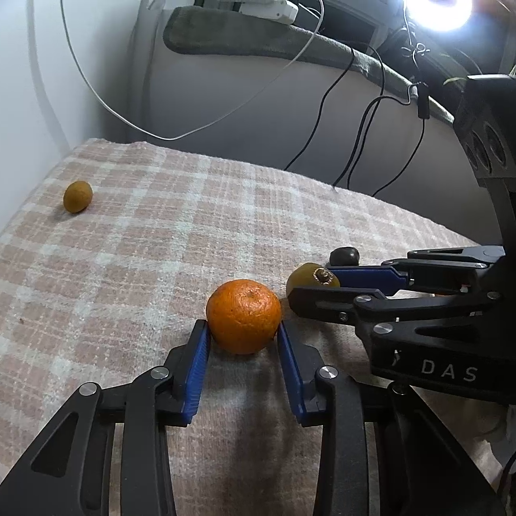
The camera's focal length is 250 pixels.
Q1. Edge to edge, how wide is the orange?
A1. Around 0.037 m

Q2. How far away from the viewer does the orange sit?
A2. Around 0.108 m

Q3. The checked cloth — depth?
A3. Around 0.141 m

Q4. What's the length of the vector from the orange @ (244, 316) to the checked cloth @ (130, 278)?
A4. Around 0.079 m

